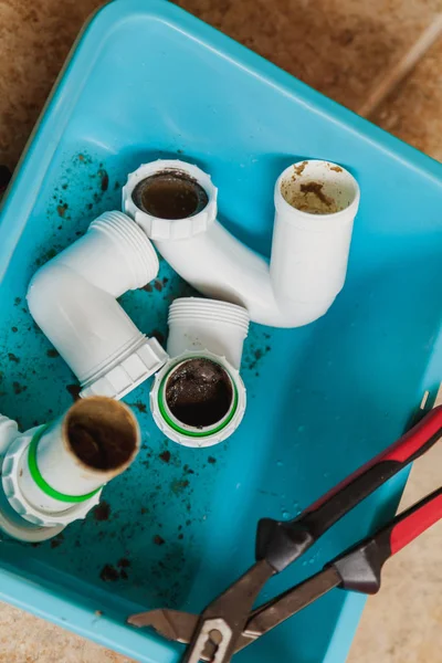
object width the green rubber gasket seen at (185, 430) = 1.9 in.
the white plastic cap seen at (188, 430) span across = 2.3 in.
range to the green rubber gasket seen at (185, 430) = 26.6 in.
